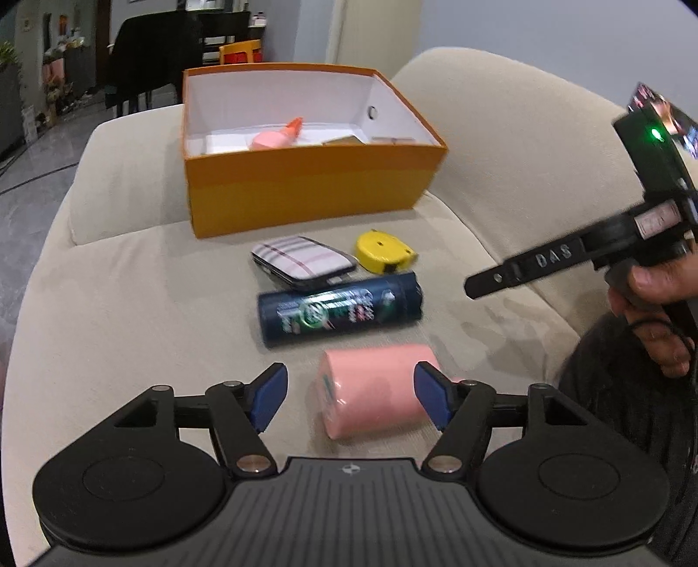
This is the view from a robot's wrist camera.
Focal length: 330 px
The 3D distance between the dark blue shampoo bottle at column 340, row 308 and pixel column 431, row 402 comes to 0.13m.
Comparing pixel column 93, row 263 with the pink cylinder at column 375, row 395, the nearer to the camera is the pink cylinder at column 375, row 395.
The camera is separated from the plaid case at column 300, row 266 by 0.24m.
Of pixel column 493, row 178 and the orange box at column 305, row 192, the one with the larger depth is pixel column 493, row 178.
From the viewpoint of this photo, the yellow tape measure at column 382, row 251 is 0.31m away.
The real-world distance between the orange box at column 305, row 192 and pixel column 105, row 332 is approximately 0.24m.
